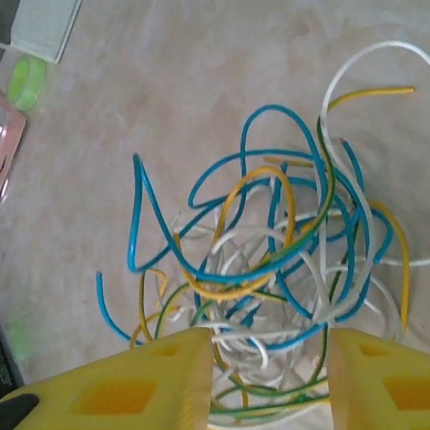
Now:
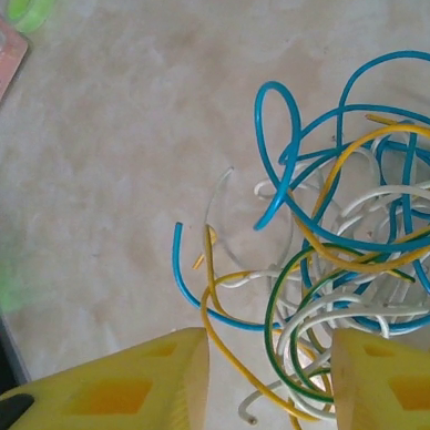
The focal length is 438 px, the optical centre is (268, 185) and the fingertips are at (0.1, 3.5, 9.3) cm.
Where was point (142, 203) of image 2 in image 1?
[116, 251]
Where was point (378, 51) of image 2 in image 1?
[280, 97]
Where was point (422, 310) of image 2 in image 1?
[297, 326]
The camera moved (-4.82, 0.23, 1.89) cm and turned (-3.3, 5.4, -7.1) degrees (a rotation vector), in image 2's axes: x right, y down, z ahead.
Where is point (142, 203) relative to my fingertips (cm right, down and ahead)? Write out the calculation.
In image 1: (116, 251)
Lens distortion: small
Corrected for the turn = (116, 251) rotated by (3.3, -5.4, 7.1) degrees = (63, 205)
Disparity in x = 63 - 142 = -79 px
Pixels from centre = 63 - 268 = -205 px
Depth = (focal length * move right - pixels from centre * move ahead) / disparity = (438 * (-4.82) - (-205) * 1.89) / (-79) = (-2111.16 - (-387.45)) / (-79) = -1723.71 / (-79) = 21.8 cm
Right of the camera = (x - centre x) * depth / focal length = (142 - 268) * 21.8 / 438 = -6.3 cm
Down from the camera = (y - centre y) * depth / focal length = (203 - 185) * 21.8 / 438 = 0.9 cm
From the fingertips = (right, down, depth) - fingertips = (-6.3, 0.9, 21.8) - (0.1, 3.5, 9.3) = (-6.4, -2.6, 12.5) cm
Would closing now pinch that exact spot? no
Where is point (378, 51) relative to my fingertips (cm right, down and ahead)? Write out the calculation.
In image 1: (280, 97)
Lens distortion: small
Corrected for the turn = (280, 97) rotated by (3.3, -5.4, 7.1) degrees = (251, 70)
Disparity in x = 251 - 378 = -127 px
Pixels from centre = 251 - 268 = -17 px
Depth = (focal length * move right - pixels from centre * move ahead) / disparity = (438 * (-4.82) - (-17) * 1.89) / (-127) = (-2111.16 - (-32.13)) / (-127) = -2079.03 / (-127) = 16.4 cm
Right of the camera = (x - centre x) * depth / focal length = (378 - 268) * 16.4 / 438 = 4.1 cm
Down from the camera = (y - centre y) * depth / focal length = (51 - 185) * 16.4 / 438 = -5.0 cm
From the fingertips = (right, down, depth) - fingertips = (4.1, -5.0, 16.4) - (0.1, 3.5, 9.3) = (4.0, -8.5, 7.1) cm
Would closing now pinch that exact spot? no
